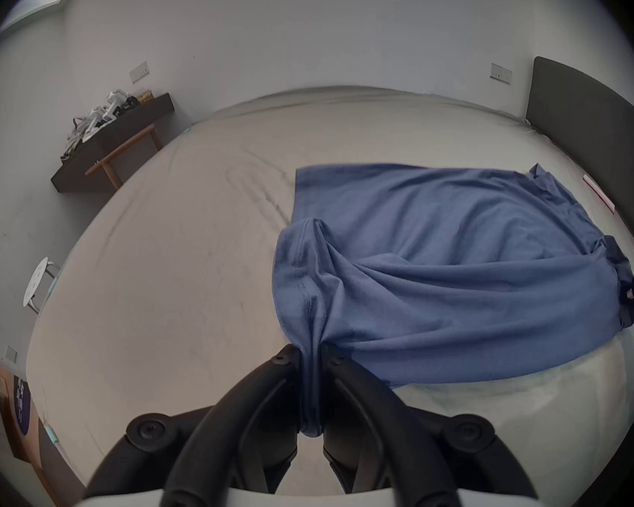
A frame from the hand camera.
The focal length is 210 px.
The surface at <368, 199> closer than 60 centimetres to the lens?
Yes
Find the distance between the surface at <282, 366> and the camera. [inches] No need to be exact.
Around 3 inches
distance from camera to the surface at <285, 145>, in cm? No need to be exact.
Around 44 centimetres
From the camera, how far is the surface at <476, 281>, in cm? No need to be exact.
Around 16 centimetres
